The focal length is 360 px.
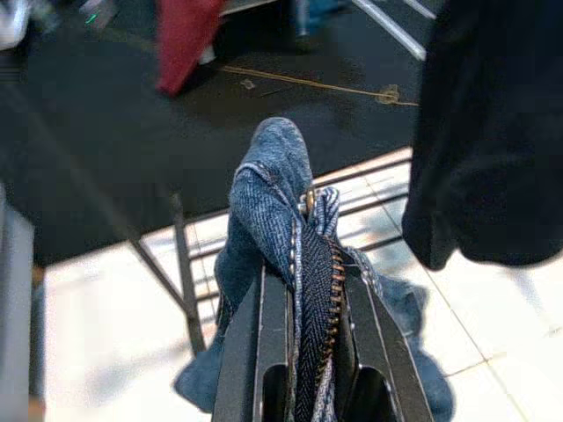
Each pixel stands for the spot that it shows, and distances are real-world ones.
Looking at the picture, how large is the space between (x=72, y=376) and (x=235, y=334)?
94.8 cm

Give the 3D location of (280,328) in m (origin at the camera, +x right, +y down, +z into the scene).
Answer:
(-0.001, 0.023, 0.069)

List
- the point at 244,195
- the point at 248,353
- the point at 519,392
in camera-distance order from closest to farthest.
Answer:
the point at 248,353
the point at 244,195
the point at 519,392

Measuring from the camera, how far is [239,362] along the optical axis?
0.065m

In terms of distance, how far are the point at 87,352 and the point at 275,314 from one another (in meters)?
0.950

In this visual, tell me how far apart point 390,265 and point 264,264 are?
87.6 centimetres

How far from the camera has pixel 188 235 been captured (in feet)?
3.325

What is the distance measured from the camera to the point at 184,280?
802mm

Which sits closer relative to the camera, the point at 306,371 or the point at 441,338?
the point at 306,371

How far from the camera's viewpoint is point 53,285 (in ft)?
3.138

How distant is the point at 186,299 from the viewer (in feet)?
2.526

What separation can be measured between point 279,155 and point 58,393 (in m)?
0.943

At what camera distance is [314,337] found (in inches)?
2.89

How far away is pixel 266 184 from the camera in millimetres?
101

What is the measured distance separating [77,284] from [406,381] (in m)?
1.067

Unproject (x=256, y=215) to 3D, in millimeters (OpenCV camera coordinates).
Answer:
(-7, 2, 91)

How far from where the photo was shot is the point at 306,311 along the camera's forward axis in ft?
0.243

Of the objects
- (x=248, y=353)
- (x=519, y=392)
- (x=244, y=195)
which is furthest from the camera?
(x=519, y=392)

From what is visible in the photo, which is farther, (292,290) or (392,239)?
(392,239)

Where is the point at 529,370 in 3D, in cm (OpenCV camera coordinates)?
(51.0, 34.0, 75.3)

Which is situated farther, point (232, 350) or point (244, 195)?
point (244, 195)

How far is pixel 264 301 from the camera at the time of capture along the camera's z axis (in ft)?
0.242

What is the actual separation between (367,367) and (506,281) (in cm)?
96.7
